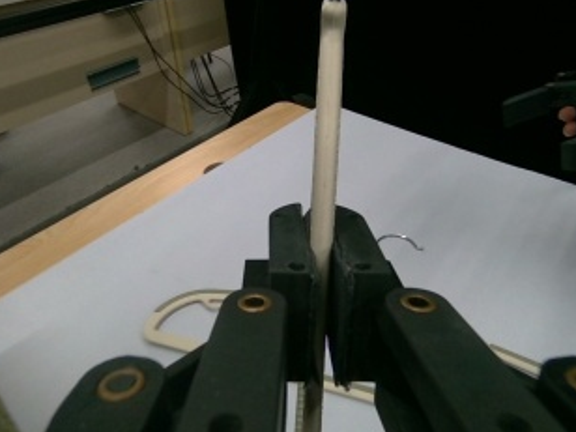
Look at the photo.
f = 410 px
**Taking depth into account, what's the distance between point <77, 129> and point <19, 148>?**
26.3 cm

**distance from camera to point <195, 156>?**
64.9 cm

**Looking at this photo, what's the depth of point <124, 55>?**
148.7 cm

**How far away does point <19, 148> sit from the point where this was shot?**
178.2 cm

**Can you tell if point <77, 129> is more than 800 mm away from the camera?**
yes

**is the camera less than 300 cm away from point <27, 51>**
yes

